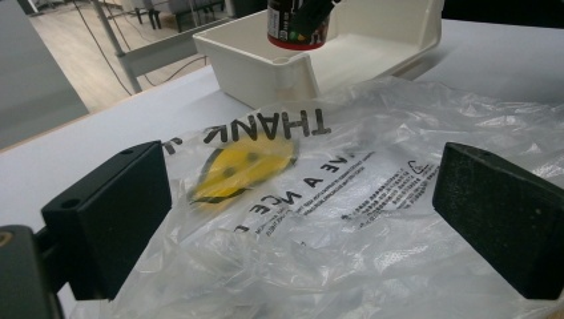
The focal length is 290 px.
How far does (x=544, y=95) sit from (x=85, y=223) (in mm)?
425

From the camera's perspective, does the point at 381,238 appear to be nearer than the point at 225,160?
Yes

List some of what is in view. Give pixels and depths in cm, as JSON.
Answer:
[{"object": "plastic bag", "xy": [346, 219], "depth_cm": 21.3}]

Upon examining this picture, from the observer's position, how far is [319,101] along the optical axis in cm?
28.1

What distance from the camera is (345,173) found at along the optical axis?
0.836 feet

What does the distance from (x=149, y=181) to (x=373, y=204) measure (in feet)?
0.591

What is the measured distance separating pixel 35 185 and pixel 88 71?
2.759 m

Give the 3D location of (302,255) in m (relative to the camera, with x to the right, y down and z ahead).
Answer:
(0.011, 0.052, 0.155)

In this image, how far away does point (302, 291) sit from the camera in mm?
135

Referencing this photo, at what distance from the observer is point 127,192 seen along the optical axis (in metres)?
0.075

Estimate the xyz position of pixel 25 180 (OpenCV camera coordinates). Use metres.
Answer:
(-0.282, 0.022, 0.316)

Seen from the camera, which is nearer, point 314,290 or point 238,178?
point 314,290

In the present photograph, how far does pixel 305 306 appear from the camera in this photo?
0.542 feet

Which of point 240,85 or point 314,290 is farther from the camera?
point 240,85

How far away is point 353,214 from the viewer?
0.714ft

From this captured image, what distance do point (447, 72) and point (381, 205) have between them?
0.266m

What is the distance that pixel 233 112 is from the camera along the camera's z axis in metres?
0.369

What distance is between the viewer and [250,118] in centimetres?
27.1
